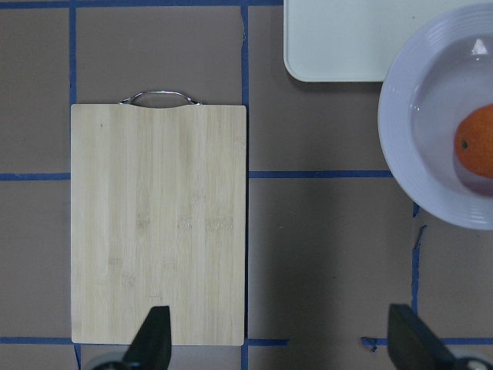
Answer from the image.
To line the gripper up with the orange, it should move 213 millimetres right and 78 millimetres up.
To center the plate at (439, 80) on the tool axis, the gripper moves 188 millimetres right and 144 millimetres up.
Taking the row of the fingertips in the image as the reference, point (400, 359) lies below it.
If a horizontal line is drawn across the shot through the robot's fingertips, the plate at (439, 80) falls above it.
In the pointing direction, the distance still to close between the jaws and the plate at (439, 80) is 237 millimetres.
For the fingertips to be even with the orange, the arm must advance 212 millimetres.
